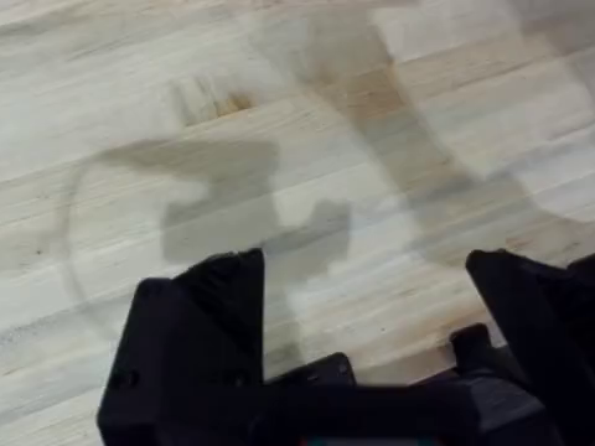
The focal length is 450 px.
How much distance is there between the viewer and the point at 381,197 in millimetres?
515

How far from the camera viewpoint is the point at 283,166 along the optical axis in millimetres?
485

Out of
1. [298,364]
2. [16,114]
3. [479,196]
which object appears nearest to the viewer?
[16,114]

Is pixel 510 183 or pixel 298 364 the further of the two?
pixel 510 183

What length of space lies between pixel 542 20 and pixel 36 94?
55.6 centimetres

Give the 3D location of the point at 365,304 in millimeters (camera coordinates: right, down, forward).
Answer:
(77, 93, 522)

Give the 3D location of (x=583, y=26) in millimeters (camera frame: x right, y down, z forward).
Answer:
(332, -229, 556)

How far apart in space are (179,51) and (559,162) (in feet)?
1.505

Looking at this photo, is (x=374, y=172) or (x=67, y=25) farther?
(x=374, y=172)

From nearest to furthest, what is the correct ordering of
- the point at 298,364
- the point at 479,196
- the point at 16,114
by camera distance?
the point at 16,114, the point at 298,364, the point at 479,196

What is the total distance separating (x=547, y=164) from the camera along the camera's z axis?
562 millimetres

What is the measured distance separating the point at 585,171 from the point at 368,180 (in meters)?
0.278

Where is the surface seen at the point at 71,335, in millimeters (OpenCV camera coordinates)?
(-233, 115, 447)

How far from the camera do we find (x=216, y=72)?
46.0cm

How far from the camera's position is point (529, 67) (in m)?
0.544

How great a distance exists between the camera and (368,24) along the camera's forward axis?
0.494 metres

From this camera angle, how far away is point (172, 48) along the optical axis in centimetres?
44.7

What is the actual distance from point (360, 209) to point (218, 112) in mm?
187

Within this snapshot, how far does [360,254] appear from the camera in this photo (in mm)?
516

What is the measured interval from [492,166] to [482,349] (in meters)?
0.214

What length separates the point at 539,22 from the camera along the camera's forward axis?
1.779ft

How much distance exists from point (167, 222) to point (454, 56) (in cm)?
36.5

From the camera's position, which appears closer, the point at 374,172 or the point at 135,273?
the point at 135,273
